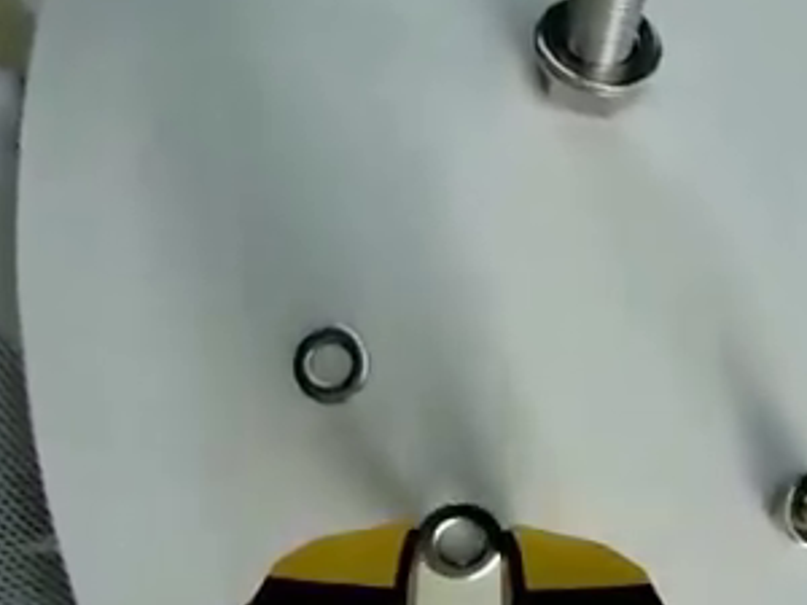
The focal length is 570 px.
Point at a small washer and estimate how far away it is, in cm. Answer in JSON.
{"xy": [334, 353], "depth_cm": 14.1}
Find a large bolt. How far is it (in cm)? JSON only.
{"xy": [595, 44], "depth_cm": 13.6}
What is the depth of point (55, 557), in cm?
13.8
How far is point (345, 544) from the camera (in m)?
0.092
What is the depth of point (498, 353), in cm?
13.8
